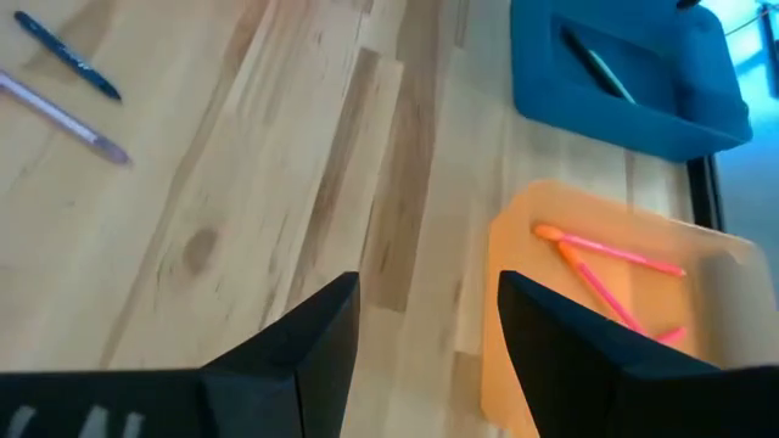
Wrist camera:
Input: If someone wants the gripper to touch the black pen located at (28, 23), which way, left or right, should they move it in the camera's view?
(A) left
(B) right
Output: A
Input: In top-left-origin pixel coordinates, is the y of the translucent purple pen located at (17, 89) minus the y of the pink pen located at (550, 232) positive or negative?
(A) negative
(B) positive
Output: A
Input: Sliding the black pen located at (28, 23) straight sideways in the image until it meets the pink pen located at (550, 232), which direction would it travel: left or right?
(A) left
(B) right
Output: B
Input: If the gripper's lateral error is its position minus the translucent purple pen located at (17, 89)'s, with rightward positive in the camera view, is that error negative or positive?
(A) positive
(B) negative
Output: A
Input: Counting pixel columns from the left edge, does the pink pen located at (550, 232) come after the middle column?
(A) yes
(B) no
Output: A
